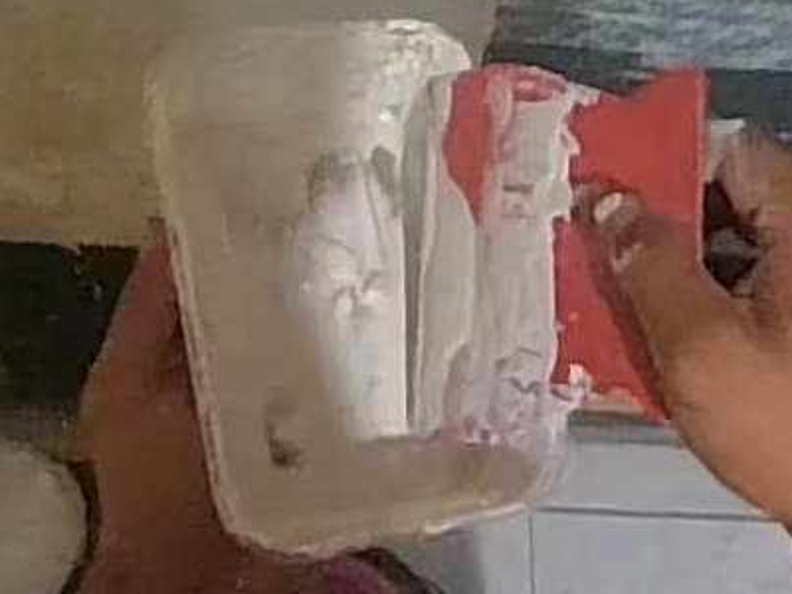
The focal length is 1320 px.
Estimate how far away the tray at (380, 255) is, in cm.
44.5
